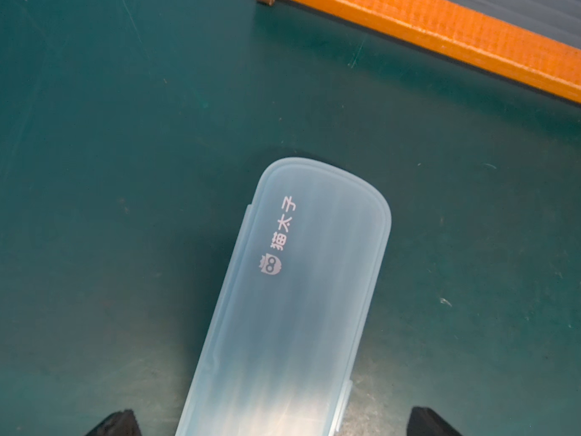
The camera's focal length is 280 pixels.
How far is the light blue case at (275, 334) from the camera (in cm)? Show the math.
Physical span ≈ 8.1 cm
Edge pixels: (213, 315), (355, 359)
Apparent span = √((355 − 213)² + (359 − 315)²) = 149 px
Depth = focal length × physical span / apparent span = 280 × 8.1 / 149 = 15.2 cm
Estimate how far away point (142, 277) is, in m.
0.15
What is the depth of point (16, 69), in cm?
14.8
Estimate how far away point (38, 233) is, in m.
0.14
